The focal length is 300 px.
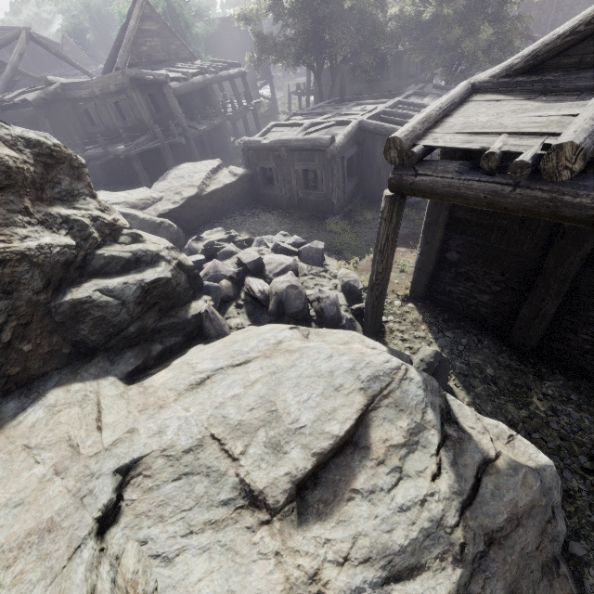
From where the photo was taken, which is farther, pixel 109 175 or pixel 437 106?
pixel 109 175

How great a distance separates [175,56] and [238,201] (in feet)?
43.6

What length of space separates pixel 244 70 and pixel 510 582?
30.5m

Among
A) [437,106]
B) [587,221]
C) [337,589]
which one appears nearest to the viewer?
[337,589]

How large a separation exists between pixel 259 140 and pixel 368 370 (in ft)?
38.9

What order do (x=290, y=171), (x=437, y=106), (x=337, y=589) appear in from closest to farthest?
1. (x=337, y=589)
2. (x=437, y=106)
3. (x=290, y=171)

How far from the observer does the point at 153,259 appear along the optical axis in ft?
21.1

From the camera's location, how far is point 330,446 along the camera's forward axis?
3.83 m

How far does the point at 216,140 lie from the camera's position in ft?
78.4

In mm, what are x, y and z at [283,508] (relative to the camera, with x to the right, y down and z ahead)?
(-160, 2512, 3533)

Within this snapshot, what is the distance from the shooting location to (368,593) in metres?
3.18

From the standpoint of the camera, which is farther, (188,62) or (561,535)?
(188,62)

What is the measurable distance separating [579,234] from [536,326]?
2.04 meters

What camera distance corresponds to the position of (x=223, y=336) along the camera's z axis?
6.93m

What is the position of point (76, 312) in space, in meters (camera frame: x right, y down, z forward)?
(-3.78, 0.26, 5.09)

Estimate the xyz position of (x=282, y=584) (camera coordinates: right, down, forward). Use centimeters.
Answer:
(-15, 300, 311)

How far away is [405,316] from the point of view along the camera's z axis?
25.5 feet

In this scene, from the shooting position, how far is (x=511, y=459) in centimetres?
405

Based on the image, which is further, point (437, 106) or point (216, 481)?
point (437, 106)

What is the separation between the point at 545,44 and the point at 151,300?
8032 millimetres

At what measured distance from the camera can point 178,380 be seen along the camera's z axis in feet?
17.0

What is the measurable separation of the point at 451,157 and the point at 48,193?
7.65 m

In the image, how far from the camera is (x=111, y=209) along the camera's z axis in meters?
6.73
